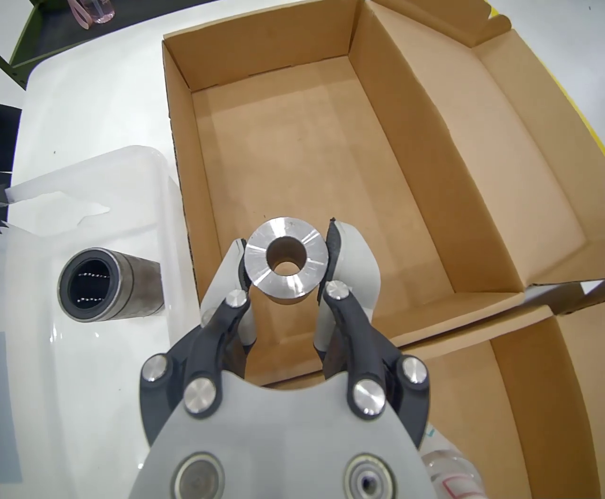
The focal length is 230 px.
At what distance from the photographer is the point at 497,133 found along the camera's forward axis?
0.651 ft

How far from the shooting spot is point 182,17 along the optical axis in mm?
305

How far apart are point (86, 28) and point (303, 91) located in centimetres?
80.9

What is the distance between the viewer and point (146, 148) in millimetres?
140

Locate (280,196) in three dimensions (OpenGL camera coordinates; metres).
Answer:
(-0.018, 0.041, -0.227)

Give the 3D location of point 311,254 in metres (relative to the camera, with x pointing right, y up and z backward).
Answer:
(0.006, -0.008, -0.107)

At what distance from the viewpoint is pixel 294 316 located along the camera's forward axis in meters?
0.199

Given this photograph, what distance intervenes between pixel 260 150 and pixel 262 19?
4.96 inches

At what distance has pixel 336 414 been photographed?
5.3 centimetres

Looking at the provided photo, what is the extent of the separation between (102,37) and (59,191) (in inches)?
13.26

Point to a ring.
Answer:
(285,257)

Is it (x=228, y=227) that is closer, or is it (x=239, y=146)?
(x=228, y=227)

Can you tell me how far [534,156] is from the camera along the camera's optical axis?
0.775 ft

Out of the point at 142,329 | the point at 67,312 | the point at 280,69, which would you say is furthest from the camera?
the point at 280,69

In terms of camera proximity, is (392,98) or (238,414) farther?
(392,98)

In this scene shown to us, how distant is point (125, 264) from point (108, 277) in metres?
0.039

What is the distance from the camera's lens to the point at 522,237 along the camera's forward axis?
15.2 cm

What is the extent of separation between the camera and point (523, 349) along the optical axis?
0.522 ft
